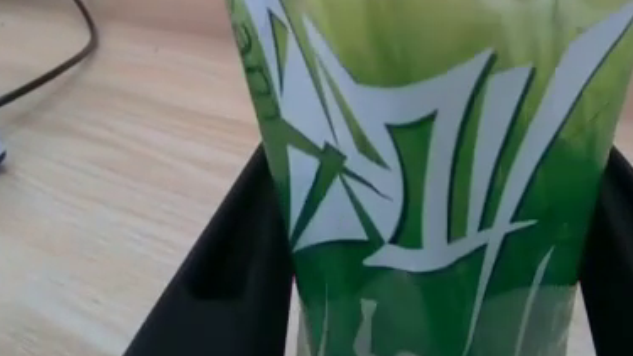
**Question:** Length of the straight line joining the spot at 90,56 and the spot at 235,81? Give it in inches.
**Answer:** 5.2 inches

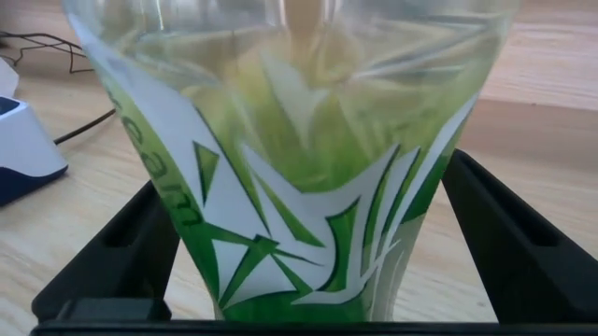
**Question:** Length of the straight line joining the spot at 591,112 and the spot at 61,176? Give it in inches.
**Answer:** 20.1 inches

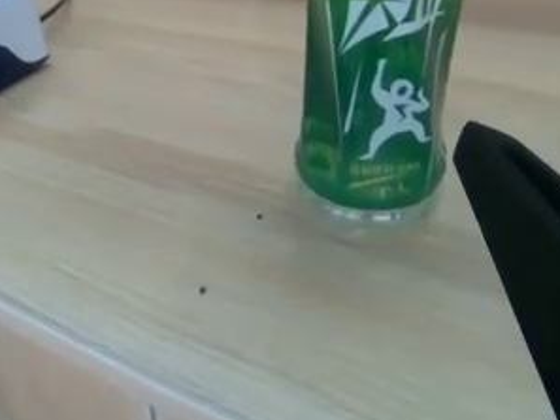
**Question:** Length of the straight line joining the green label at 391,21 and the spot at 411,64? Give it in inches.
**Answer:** 0.8 inches

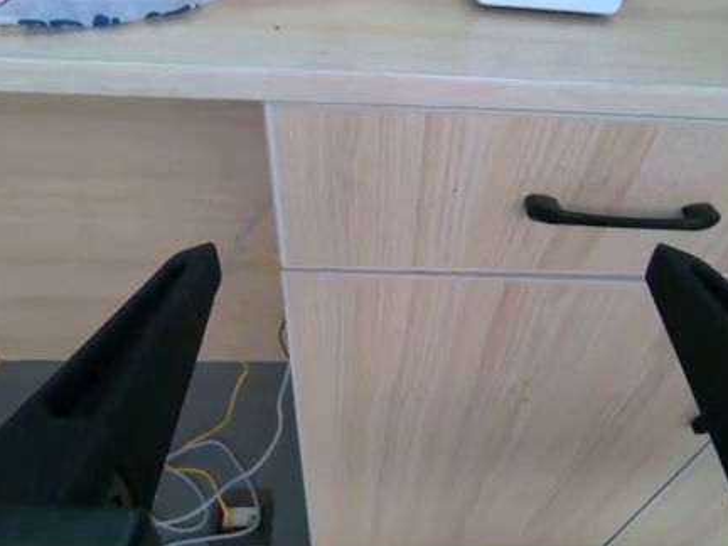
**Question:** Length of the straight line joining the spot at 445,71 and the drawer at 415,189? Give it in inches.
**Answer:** 3.0 inches

